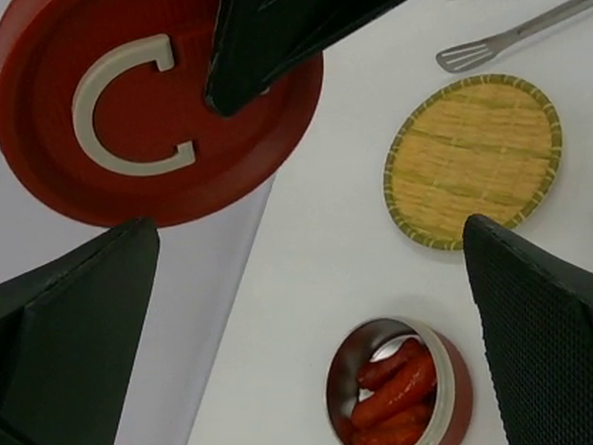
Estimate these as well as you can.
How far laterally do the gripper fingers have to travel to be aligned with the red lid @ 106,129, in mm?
Relative to the jaws, the side-to-side position of the red lid @ 106,129 is 67 millimeters to the left.

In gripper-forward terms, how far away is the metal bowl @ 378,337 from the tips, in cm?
The forward distance from the fingertips along the gripper's pointing direction to the metal bowl @ 378,337 is 11.1 centimeters.

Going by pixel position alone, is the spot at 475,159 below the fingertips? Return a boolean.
False.

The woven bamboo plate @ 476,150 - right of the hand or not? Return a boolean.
True

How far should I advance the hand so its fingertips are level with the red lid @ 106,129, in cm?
The fingertips would draw level with the red lid @ 106,129 after a forward move of 4.4 centimeters.

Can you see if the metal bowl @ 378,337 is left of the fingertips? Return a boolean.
False

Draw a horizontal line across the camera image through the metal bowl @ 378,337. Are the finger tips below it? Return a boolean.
False.

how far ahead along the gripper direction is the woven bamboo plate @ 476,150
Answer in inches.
The forward offset of the woven bamboo plate @ 476,150 from the gripper's fingertips along the gripper's pointing direction is 10.4 inches.

